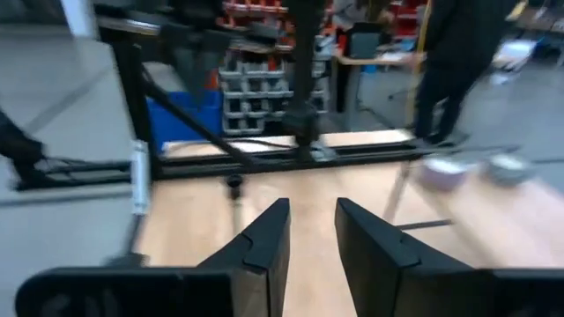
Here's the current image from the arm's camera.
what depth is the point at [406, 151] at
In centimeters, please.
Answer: 80 centimetres
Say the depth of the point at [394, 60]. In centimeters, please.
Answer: 233 centimetres
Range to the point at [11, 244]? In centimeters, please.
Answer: 160 centimetres
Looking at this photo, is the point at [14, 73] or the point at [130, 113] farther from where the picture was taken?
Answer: The point at [14, 73]
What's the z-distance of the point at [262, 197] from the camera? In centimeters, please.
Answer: 63 centimetres
